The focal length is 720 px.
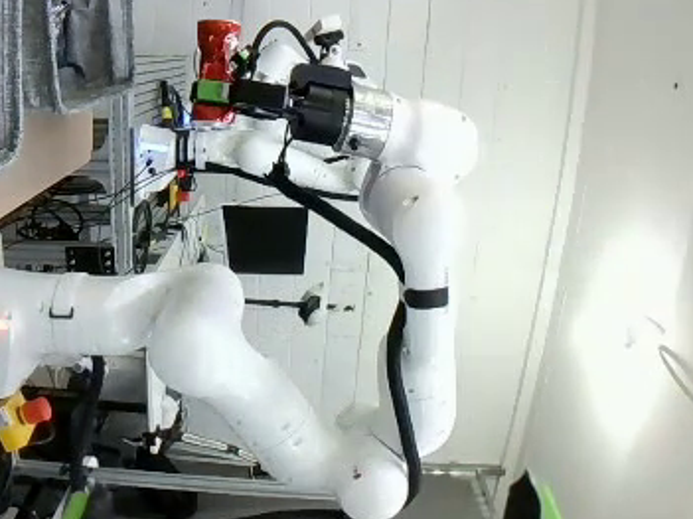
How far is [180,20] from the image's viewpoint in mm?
3310

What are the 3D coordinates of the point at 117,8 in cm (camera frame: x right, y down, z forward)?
(-29.5, -33.9, 87.9)

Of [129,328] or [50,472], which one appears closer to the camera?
[129,328]

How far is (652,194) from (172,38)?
7.593ft

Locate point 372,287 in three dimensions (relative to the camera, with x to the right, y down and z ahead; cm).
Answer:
(13.8, 14.5, 379.2)

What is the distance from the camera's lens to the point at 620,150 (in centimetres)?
306.3

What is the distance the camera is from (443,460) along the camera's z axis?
13.462ft

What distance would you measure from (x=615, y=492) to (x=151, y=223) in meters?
2.147

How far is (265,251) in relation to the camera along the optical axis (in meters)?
2.974

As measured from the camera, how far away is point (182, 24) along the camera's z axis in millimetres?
3314

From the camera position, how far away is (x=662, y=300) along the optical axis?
103.63 inches

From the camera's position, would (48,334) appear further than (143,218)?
No

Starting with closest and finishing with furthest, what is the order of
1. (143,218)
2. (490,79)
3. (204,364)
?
(204,364), (143,218), (490,79)

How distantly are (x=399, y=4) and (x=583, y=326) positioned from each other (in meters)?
1.781

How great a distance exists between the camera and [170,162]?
199.2 centimetres

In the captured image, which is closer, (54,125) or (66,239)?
(54,125)

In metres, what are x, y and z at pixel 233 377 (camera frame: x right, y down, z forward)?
(-0.138, 0.146, 0.865)

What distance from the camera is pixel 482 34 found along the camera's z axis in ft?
11.215

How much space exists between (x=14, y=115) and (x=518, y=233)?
3.355 meters

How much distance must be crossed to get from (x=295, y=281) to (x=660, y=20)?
7.211 feet

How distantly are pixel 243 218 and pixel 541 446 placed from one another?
2007 millimetres

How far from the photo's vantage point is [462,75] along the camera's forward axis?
3477 millimetres

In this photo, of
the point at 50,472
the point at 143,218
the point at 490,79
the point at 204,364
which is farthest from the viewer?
the point at 490,79
